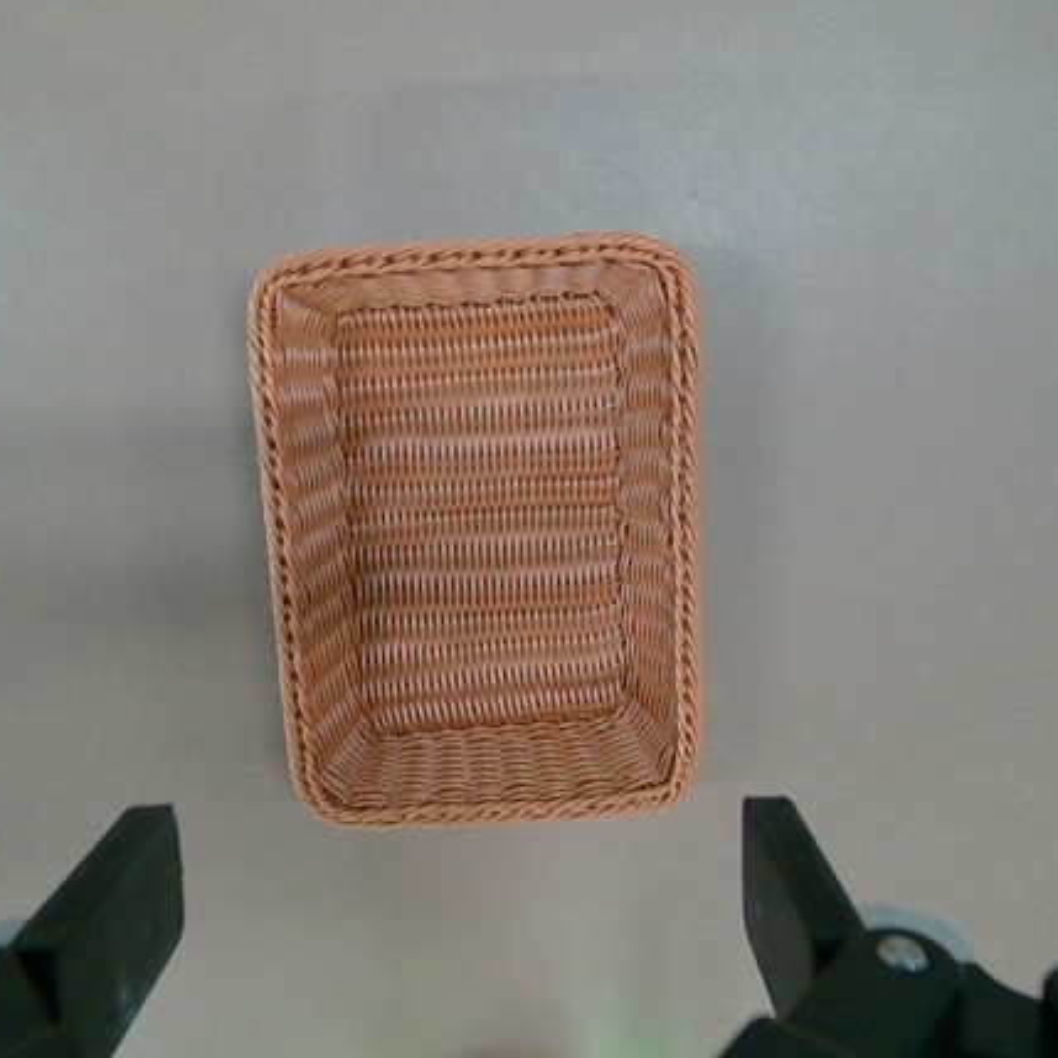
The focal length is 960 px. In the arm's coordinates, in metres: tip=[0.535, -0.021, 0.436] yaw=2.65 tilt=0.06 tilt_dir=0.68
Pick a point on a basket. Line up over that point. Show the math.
Basket: pixel (474, 405)
Where the gripper would land: (518, 445)
Offset right in the picture ≈ -0.026 m
Offset up in the picture ≈ 0.026 m
Picture right, in the arm's axes = (cos(yaw), sin(yaw)) = (cos(2.65), sin(2.65)) = (-0.882, 0.472)
Picture up, in the arm's axes = (-sin(yaw), cos(yaw)) = (-0.472, -0.882)
Move = offset right × picture right + offset up × picture up = -0.026 × (-0.882, 0.472) + 0.026 × (-0.472, -0.882) = (0.011, -0.035) m
New position = tip + move = (0.535, -0.021) + (0.011, -0.035) = (0.546, -0.056) m
Distance to move = √(0.011² + (-0.035)²) = 0.037 m
Lined up already (within 0.02 m)? 0.037 ≥ 0.02, so no
